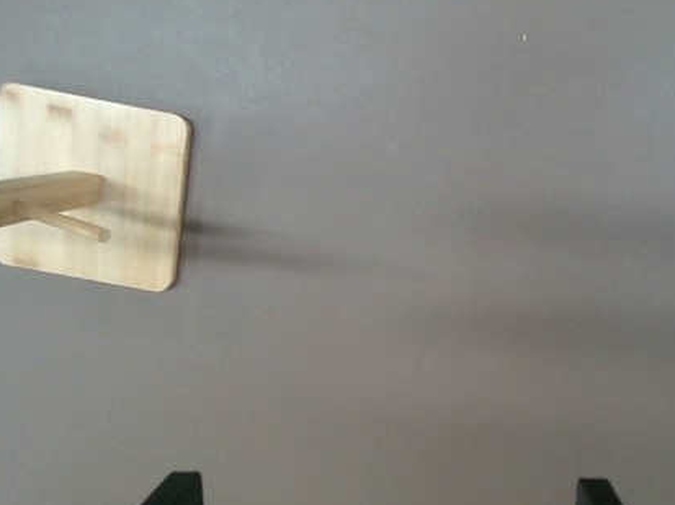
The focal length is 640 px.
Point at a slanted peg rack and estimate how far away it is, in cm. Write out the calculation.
Pixel: (100, 160)
Edge pixels: (37, 270), (50, 91)
Size in the image = sqrt((50 - 37)**2 + (270 - 91)**2) = 179 px
Real size ~ 15.8 cm
Depth = focal length * real size / size in the image = 640 * 15.8 / 179 = 56.5 cm
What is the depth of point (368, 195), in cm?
56.9
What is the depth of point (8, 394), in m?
0.602
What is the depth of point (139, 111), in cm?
53.8
